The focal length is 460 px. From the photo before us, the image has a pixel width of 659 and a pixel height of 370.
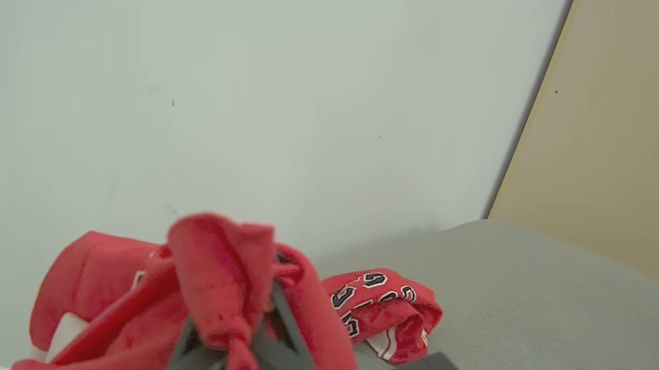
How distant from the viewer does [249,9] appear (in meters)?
0.70

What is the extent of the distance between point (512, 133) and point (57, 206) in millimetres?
1613

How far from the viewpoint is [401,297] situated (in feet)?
1.97

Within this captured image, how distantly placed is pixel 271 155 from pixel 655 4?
1.14 m

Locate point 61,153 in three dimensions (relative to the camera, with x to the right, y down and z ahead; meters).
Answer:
(-0.326, -0.043, 0.521)

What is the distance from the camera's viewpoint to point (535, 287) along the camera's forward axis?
88.9 centimetres

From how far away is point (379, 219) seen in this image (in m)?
1.24

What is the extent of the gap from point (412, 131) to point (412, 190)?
0.18 metres

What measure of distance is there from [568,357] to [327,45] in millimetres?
615

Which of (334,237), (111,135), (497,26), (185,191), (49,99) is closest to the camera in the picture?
(49,99)

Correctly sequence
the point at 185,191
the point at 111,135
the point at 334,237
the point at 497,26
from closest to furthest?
the point at 111,135, the point at 185,191, the point at 334,237, the point at 497,26

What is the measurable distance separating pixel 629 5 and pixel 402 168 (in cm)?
76.5

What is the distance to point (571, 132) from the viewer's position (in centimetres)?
157.5

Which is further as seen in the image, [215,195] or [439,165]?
[439,165]

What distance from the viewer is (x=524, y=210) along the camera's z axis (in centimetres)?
166.7

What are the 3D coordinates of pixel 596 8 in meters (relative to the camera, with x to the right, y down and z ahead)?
(0.725, -0.484, 1.508)

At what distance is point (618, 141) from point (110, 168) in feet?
4.67

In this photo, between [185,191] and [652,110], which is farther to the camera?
[652,110]

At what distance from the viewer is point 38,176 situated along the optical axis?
0.50 m

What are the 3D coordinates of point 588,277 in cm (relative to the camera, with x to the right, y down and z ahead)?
(49.4, 18.3, 98.9)

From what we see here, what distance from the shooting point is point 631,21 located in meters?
1.44

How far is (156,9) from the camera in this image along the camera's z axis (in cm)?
57.5
